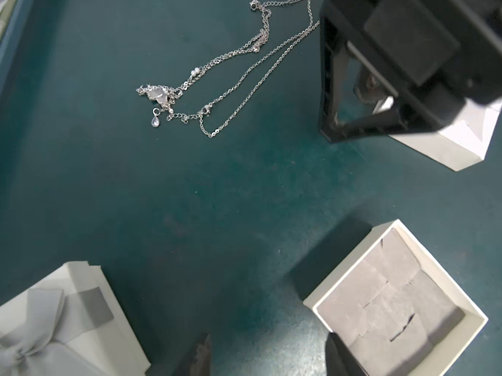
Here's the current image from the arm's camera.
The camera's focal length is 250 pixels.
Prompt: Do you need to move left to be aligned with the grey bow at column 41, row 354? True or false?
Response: true

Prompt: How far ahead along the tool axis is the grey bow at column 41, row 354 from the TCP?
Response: around 1.8 cm

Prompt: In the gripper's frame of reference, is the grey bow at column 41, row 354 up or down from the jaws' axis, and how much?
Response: down by 2.7 cm

